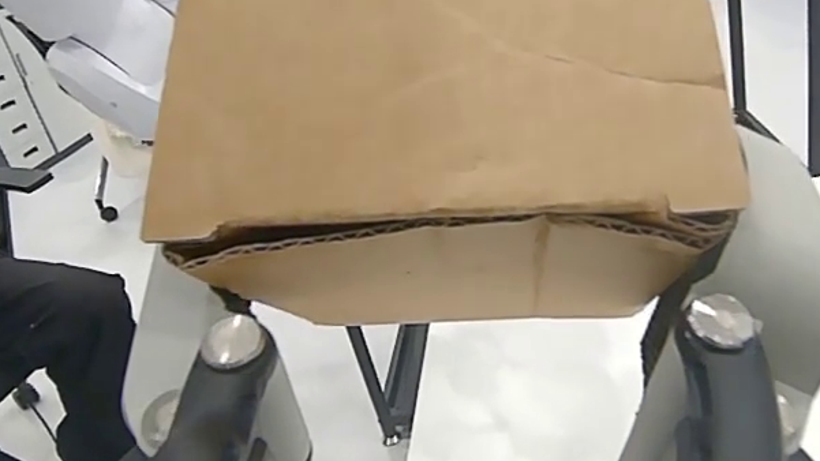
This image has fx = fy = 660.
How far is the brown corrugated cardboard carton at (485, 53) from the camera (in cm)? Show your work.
True size: about 7.7 cm
Edges: (167, 67), (718, 43)
Apparent size = sqrt((718 - 167)^2 + (67 - 43)^2) = 552 px
Distance from the camera = focal length * true size / apparent size = 660 * 7.7 / 552 = 9.2 cm
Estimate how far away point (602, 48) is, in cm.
9.0
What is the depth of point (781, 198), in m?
0.089
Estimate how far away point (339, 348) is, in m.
1.493
